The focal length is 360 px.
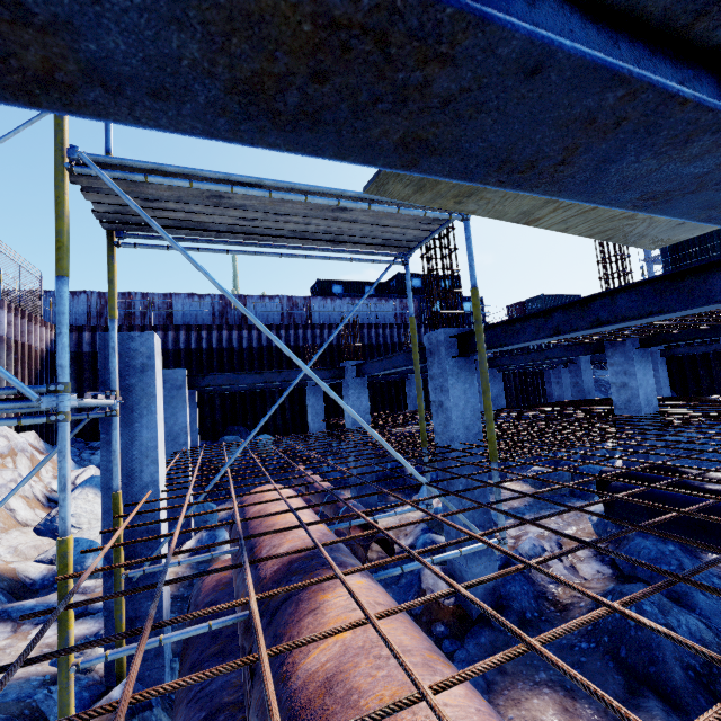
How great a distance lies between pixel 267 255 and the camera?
16.3ft

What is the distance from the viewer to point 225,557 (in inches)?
324

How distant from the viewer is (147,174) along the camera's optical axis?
123 inches

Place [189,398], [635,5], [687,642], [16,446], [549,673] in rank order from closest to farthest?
1. [635,5]
2. [687,642]
3. [549,673]
4. [16,446]
5. [189,398]

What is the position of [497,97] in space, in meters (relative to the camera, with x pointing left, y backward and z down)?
(-0.23, -0.61, -0.45)

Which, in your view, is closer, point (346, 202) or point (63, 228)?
point (63, 228)

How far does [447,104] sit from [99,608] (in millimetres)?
8485

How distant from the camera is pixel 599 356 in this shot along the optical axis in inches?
609

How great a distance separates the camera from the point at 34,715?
3.43 metres

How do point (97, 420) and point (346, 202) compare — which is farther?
point (97, 420)

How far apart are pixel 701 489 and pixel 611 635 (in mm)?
2569

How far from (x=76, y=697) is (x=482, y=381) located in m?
5.51

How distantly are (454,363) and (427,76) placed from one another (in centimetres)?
595

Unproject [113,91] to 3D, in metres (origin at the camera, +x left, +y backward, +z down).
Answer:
(0.37, -0.54, -0.40)

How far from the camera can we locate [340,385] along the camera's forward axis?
69.0ft

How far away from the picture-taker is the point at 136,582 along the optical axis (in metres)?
4.26

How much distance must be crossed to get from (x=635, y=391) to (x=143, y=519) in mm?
9619

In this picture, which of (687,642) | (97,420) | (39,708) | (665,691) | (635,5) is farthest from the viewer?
(97,420)

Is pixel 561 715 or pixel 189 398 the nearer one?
pixel 561 715

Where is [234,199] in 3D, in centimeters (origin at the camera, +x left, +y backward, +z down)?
(133, -381, -170)

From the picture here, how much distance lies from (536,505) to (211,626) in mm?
9072

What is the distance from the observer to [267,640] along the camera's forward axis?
2484mm

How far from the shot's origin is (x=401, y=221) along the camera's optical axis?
465 centimetres
